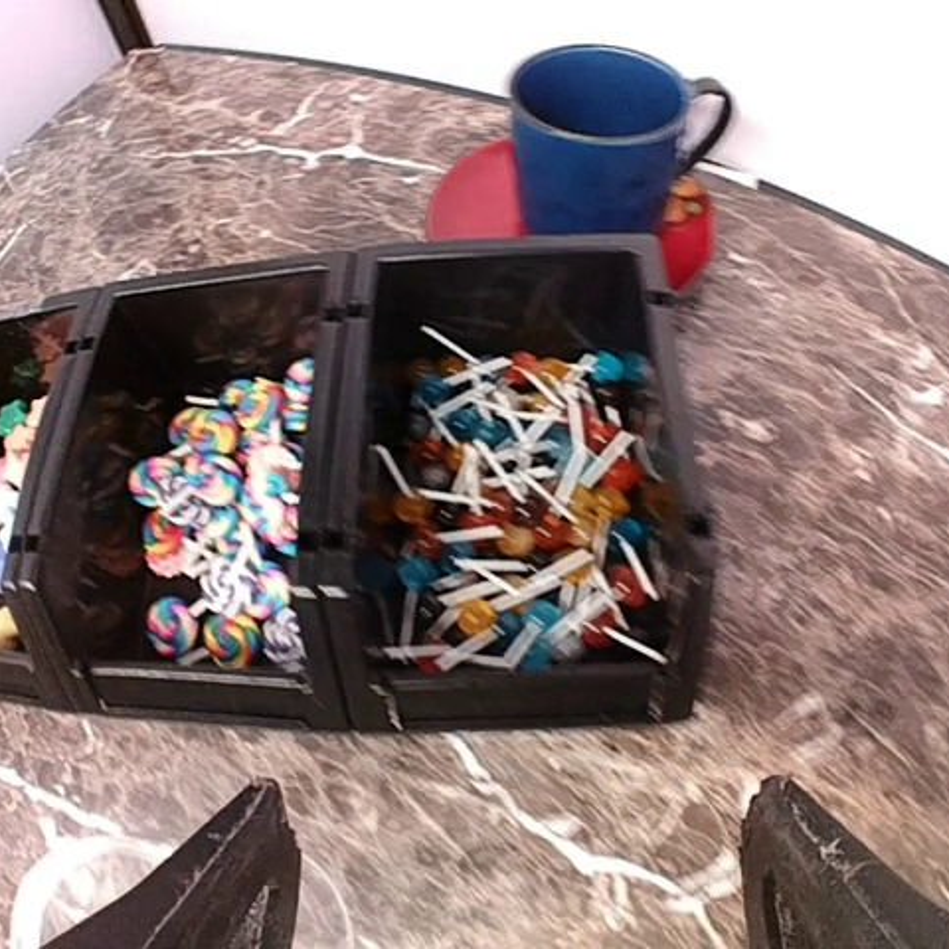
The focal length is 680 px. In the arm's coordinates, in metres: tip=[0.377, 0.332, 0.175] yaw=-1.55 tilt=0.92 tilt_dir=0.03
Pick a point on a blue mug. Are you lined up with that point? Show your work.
Blue mug: at (600, 109)
Spot straight below the gripper: (525, 806)
Gap right in the image ≈ 0.041 m
Gap up in the image ≈ 0.317 m
Image right, in the arm's axes = (cos(yaw), sin(yaw)) = (cos(-1.55), sin(-1.55)) = (0.021, -1.000)
Image up, in the arm's axes = (-sin(yaw), cos(yaw)) = (1.000, 0.021)
Move = gap right × image right + gap up × image up = 0.041 × (0.021, -1.000) + 0.317 × (1.000, 0.021) = (0.318, -0.034) m
Goal = tip + move = (0.377, 0.332) + (0.318, -0.034) = (0.695, 0.298) m
Length of the move = √(0.318² + (-0.034)²) = 0.320 m
Lined up (within 0.02 m)? 0.320 ≥ 0.02, so no
